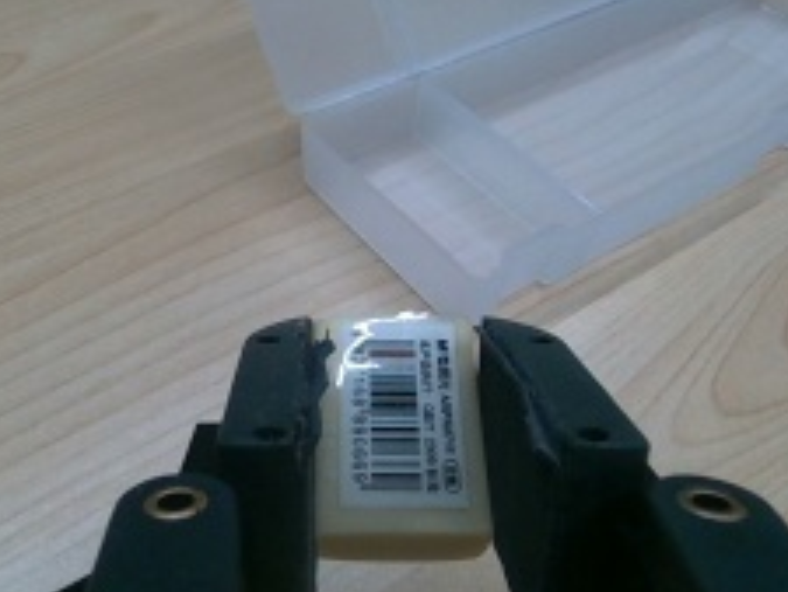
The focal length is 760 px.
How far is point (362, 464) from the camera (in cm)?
8.9
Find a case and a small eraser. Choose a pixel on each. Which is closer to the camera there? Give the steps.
Case: at (548, 71), depth ~ 25.4 cm
Small eraser: at (401, 467), depth ~ 8.9 cm
Depths: 8.9 < 25.4
Closer: small eraser
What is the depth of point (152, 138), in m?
0.227
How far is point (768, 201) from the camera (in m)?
0.220
